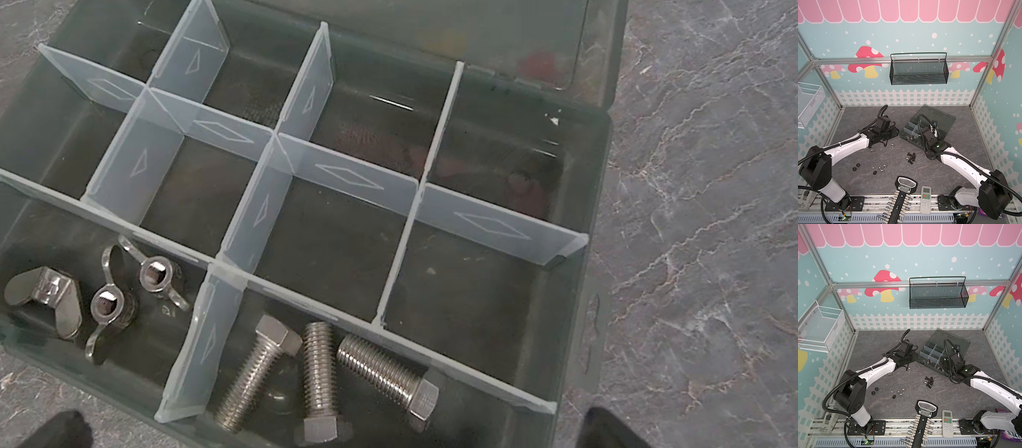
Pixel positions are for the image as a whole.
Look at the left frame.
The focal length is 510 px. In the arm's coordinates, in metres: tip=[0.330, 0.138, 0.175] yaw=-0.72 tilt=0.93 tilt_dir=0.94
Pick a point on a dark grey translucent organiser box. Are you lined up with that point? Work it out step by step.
Dark grey translucent organiser box: pixel (483, 289)
Spot straight below the gripper: (365, 431)
Gap right in the image ~ 0.064 m
Gap up in the image ~ 0.061 m
Image right, in the arm's axes = (cos(yaw), sin(yaw)) = (cos(-0.72), sin(-0.72)) = (0.752, -0.659)
Image up, in the arm's axes = (-sin(yaw), cos(yaw)) = (0.659, 0.752)
Move = gap right * image right + gap up * image up = 0.064 * (0.752, -0.659) + 0.061 * (0.659, 0.752) = (0.088, 0.004) m
New position = tip + move = (0.330, 0.138) + (0.088, 0.004) = (0.418, 0.142) m
Length of the move = sqrt(0.088**2 + 0.004**2) = 0.088 m
Lined up (within 0.02 m)? 0.088 >= 0.02, so no
